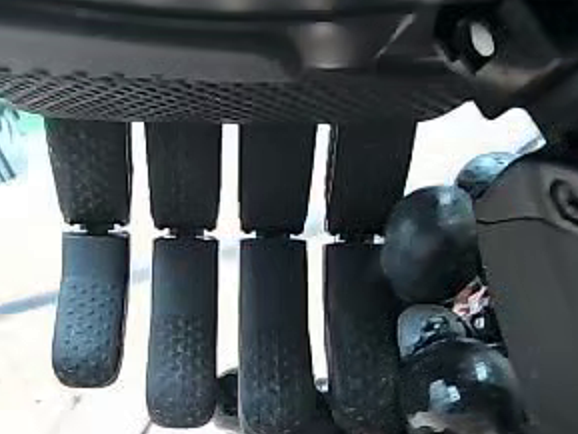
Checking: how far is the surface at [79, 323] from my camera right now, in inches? 5
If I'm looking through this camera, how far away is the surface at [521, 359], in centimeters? 8
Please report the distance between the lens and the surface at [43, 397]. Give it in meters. 0.34
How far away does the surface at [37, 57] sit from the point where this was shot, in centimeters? 6
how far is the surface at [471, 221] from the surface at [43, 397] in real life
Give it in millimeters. 312
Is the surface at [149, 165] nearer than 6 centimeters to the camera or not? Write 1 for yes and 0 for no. 0
